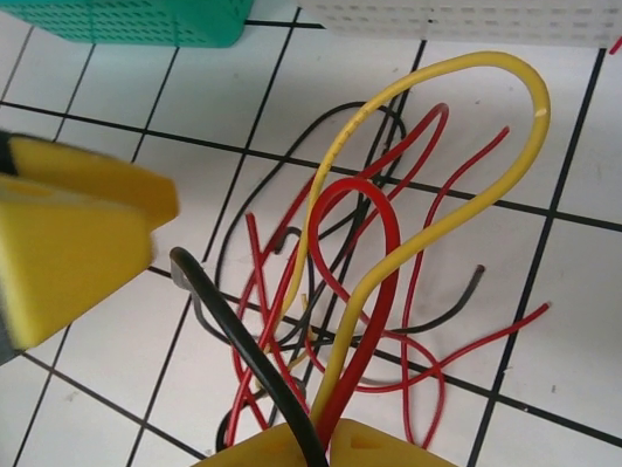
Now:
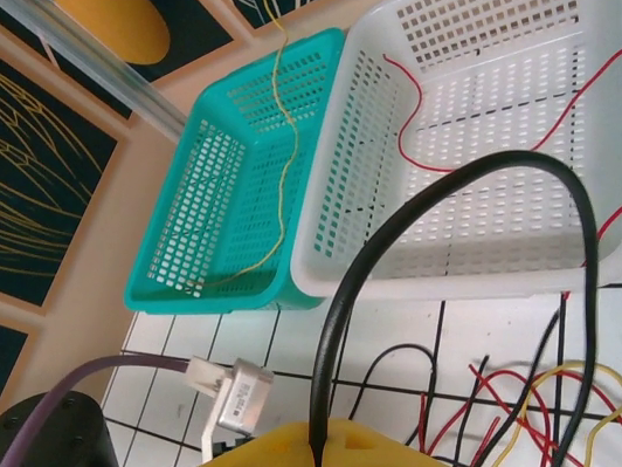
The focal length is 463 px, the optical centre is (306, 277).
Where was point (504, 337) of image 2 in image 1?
[499, 110]
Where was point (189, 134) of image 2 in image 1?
out of view
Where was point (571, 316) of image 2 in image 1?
[604, 88]
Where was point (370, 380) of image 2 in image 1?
[295, 154]
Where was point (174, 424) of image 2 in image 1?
hidden
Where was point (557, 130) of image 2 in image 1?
out of view
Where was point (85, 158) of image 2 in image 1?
out of view
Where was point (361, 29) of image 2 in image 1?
out of view
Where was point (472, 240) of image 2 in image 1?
out of view
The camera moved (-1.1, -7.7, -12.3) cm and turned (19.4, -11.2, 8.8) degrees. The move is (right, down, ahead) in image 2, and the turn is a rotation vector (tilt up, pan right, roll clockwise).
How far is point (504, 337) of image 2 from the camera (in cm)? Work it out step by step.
Same point in image 1: (499, 110)
Lens distortion: small
With the camera's turn undone = (499, 110) rotated by (-19.4, 11.2, -8.8) degrees = (579, 231)
Disparity in y = 231 - 337 = -106 px
Pixels from centre = 231 - 277 = -46 px
Depth = (focal length * move down - pixels from centre * move ahead) / disparity = (463 * (-7.7) - (-46) * (-12.3)) / (-106) = (-3565.1 - 565.8) / (-106) = -4130.9 / (-106) = 39.0 cm
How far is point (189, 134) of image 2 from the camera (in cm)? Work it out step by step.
Same point in image 1: out of view, so can't triangulate
Depth by eye ~ 65.0 cm
